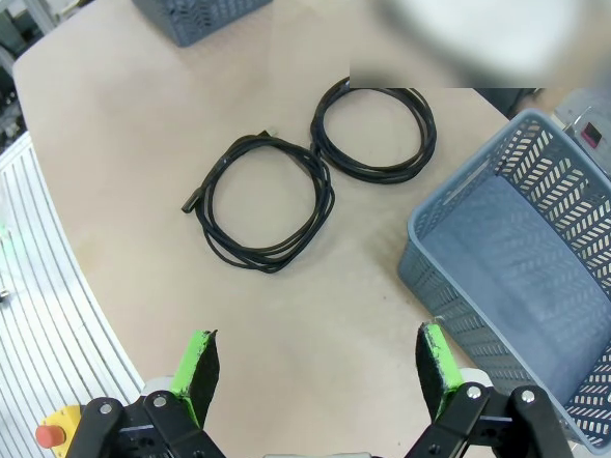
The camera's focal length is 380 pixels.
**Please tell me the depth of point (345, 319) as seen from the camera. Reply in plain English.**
Point (345, 319) is at a depth of 39.8 centimeters.

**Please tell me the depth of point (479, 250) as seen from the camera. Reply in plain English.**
Point (479, 250) is at a depth of 41.3 centimeters.

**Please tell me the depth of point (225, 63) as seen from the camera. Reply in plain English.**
Point (225, 63) is at a depth of 54.3 centimeters.

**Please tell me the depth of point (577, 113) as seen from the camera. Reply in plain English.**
Point (577, 113) is at a depth of 134.3 centimeters.

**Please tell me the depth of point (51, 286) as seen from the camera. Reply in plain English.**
Point (51, 286) is at a depth of 57.5 centimeters.

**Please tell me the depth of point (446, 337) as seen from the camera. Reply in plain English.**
Point (446, 337) is at a depth of 38.4 centimeters.

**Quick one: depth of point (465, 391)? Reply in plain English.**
Point (465, 391) lies at roughly 9.1 centimeters from the camera.

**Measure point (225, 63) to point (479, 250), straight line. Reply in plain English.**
The real-world distance between point (225, 63) and point (479, 250) is approximately 45.8 centimeters.

